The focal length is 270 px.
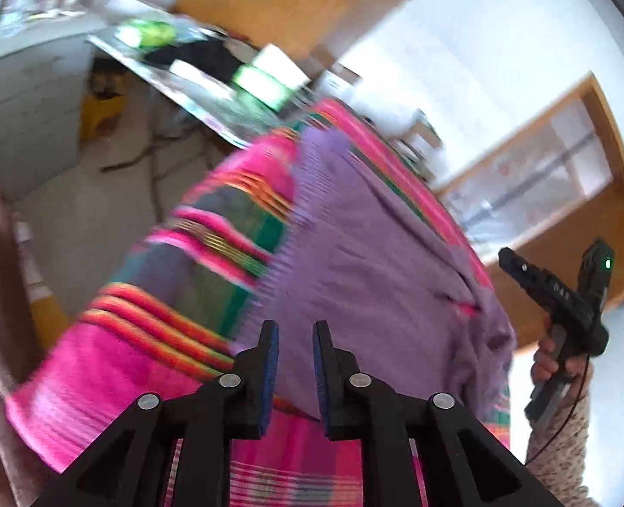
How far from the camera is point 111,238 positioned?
67.0 cm

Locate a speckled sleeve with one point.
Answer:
(562, 439)

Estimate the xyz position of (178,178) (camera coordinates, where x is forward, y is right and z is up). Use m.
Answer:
(0.914, -0.508, 0.288)

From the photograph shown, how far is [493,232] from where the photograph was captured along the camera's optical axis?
1.738 metres

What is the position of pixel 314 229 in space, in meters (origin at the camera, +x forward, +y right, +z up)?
(0.224, 0.002, 0.020)

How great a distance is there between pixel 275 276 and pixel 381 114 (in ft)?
4.911

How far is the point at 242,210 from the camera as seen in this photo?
0.199 meters

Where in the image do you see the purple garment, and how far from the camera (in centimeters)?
(370,264), 25.0 centimeters

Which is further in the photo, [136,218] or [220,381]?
[136,218]

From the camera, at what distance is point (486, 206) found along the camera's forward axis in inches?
65.39

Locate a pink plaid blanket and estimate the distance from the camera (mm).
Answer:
(95, 377), 87 mm

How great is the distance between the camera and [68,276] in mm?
531

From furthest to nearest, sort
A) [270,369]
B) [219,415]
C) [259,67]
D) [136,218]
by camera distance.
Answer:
1. [136,218]
2. [259,67]
3. [270,369]
4. [219,415]

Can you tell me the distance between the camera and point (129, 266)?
5.29 inches

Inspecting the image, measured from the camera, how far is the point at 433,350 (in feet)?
0.892

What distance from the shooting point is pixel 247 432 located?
0.063 metres

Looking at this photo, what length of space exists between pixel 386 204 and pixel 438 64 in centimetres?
134.1

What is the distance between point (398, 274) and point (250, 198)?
172mm

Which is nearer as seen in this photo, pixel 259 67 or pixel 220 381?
pixel 220 381

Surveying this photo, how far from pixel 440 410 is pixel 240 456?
118 millimetres
